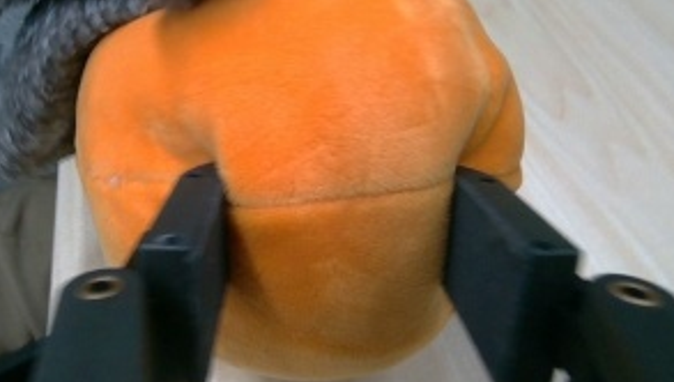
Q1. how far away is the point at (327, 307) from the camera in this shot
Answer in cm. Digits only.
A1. 9.2

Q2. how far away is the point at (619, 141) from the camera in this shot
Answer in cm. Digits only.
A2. 23.9

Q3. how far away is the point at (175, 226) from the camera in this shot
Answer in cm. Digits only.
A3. 7.2

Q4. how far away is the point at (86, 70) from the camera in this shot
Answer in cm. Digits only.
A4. 12.2

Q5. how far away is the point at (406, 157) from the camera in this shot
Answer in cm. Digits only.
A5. 8.5

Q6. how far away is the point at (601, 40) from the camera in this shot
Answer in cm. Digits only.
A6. 27.9

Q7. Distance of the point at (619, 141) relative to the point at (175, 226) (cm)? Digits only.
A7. 22.7

